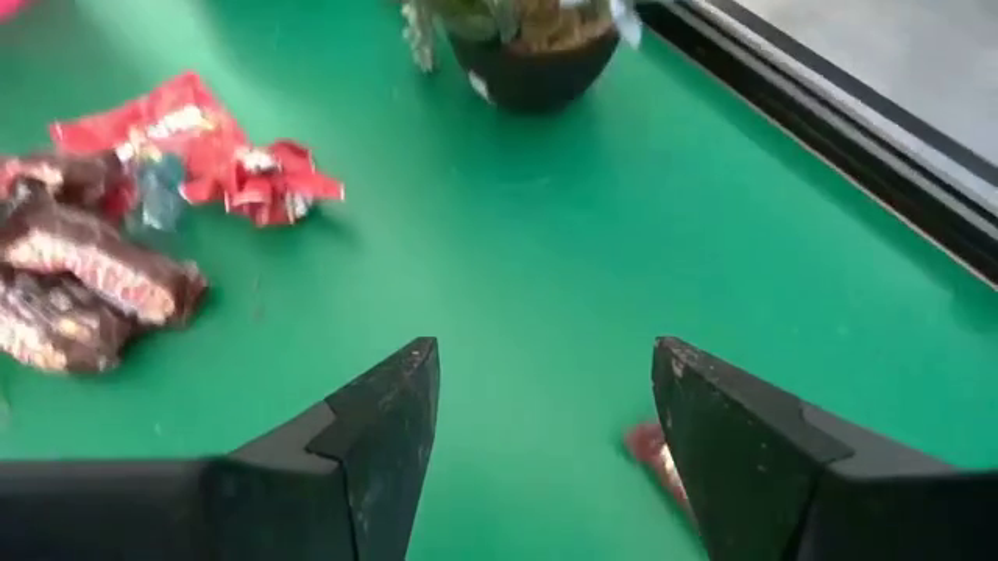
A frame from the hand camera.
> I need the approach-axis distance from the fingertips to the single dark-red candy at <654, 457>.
Still 75 mm.
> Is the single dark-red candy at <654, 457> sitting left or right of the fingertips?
Pretty sure it's right.
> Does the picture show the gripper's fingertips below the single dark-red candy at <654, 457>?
No.
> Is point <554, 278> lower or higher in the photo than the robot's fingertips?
Point <554, 278> is higher in the photo.
